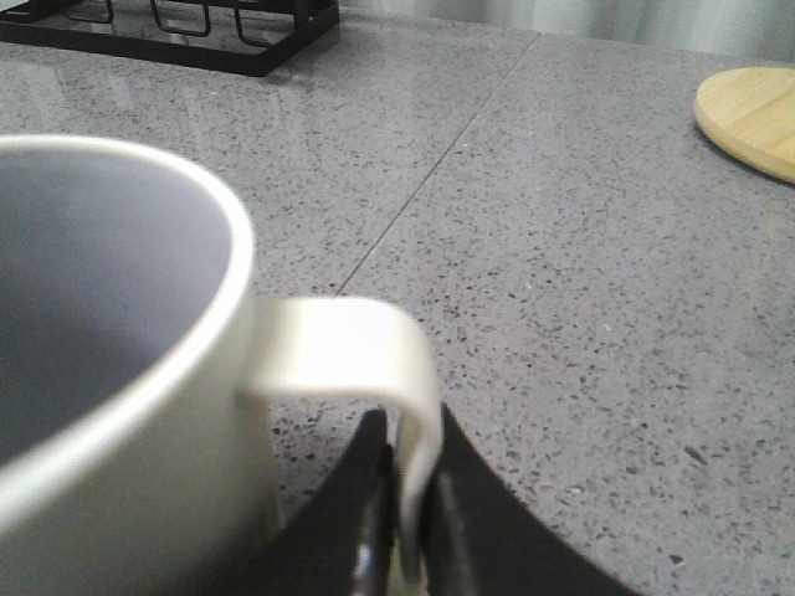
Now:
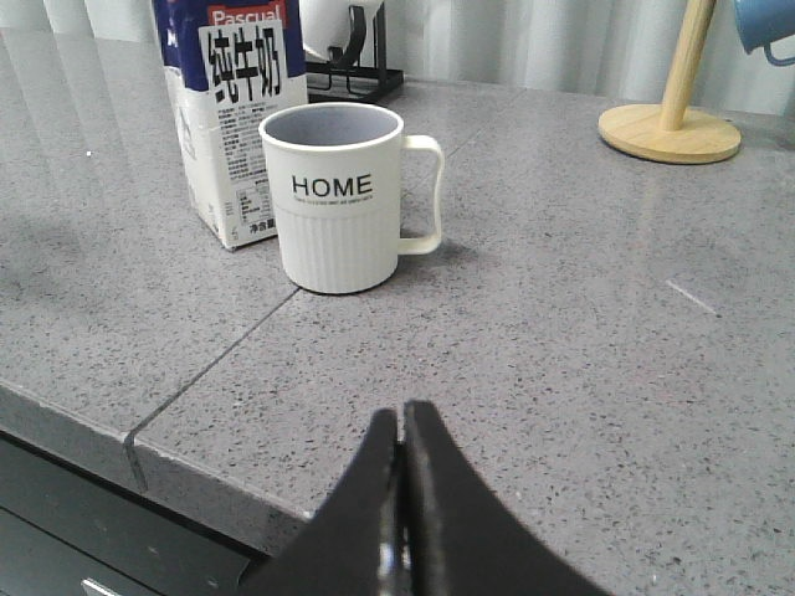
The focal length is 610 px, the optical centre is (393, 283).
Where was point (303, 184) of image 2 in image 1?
out of view
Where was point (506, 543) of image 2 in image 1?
on the gripper
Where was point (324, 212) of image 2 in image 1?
out of view
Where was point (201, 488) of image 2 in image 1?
out of view
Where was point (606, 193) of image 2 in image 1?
[771, 286]
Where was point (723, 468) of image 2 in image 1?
out of view
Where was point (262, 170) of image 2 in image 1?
out of view
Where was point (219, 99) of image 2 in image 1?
out of view
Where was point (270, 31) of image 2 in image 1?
out of view
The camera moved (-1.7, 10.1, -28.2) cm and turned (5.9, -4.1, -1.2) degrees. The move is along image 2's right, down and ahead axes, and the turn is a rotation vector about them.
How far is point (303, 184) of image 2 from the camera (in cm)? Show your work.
Same point in image 1: out of view, so can't triangulate
Depth ≈ 33.6 cm
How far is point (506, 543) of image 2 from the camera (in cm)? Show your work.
Same point in image 1: it moves with the camera, so can't triangulate
Depth ≈ 7.0 cm
